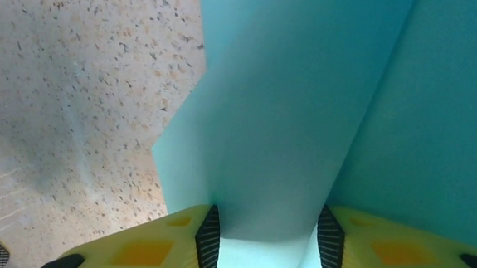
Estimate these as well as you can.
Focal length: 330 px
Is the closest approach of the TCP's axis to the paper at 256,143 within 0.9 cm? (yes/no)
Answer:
no
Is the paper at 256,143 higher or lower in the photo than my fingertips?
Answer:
higher
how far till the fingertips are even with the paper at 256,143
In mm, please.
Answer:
roughly 10 mm
